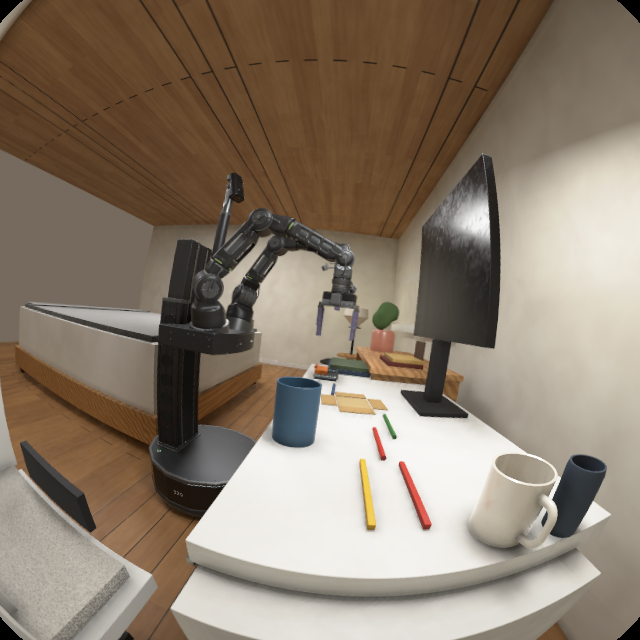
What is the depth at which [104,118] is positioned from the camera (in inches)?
56.77

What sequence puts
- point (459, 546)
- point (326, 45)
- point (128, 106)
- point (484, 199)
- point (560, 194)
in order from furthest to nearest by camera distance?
point (128, 106) > point (326, 45) > point (560, 194) > point (484, 199) > point (459, 546)

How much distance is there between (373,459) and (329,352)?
4466 millimetres

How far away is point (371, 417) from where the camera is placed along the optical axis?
2.114ft

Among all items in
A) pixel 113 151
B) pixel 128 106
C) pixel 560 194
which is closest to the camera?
pixel 560 194

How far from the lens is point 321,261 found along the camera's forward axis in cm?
489.7

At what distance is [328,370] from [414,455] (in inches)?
28.87

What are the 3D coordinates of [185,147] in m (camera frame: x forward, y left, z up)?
(2.261, 1.523, 1.953)

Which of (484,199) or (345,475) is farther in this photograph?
(484,199)

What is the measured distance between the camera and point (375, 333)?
189.3 cm

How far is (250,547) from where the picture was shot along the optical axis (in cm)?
18.7

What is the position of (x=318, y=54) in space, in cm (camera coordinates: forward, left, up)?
(110.9, 1.0, 176.1)

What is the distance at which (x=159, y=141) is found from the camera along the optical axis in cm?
207.0

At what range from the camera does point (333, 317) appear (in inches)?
191.71

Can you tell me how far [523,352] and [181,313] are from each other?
1.625m

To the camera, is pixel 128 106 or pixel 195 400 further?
pixel 128 106

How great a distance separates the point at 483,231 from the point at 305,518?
0.674 meters

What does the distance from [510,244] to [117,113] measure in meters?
3.468

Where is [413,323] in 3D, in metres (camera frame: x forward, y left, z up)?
(3.251, -1.206, -0.045)

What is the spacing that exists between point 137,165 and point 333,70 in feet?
9.349

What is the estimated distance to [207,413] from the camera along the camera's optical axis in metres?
1.905

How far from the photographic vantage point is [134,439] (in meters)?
1.334

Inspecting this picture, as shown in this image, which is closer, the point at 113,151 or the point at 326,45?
the point at 326,45
